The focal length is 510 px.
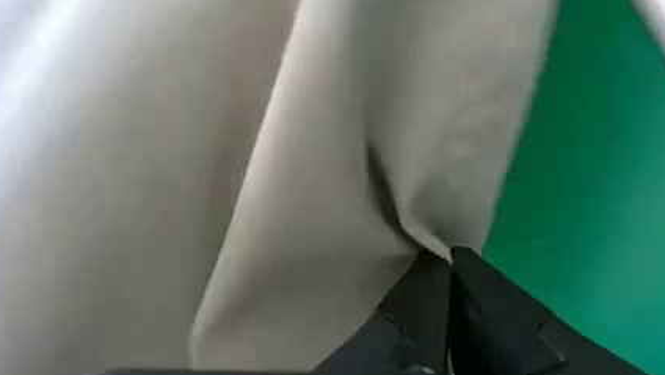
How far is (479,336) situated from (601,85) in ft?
0.762

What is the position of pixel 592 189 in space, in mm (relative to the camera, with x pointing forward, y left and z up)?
(245, -132, -1)

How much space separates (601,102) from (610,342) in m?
0.122

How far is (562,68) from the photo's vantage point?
26.9 centimetres

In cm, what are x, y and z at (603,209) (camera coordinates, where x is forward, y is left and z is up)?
(24.0, -13.5, -1.1)

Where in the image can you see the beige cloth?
[193, 101]

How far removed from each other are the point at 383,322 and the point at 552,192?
0.213 metres

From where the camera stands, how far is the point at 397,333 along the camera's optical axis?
6.7 centimetres

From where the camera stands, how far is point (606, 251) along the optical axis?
0.770ft

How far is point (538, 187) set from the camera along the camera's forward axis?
25.8cm

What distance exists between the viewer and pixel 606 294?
0.230 metres

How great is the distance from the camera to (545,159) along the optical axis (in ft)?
0.853

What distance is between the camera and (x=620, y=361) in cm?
5.7

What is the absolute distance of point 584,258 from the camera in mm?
239

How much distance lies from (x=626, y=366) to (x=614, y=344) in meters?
0.198
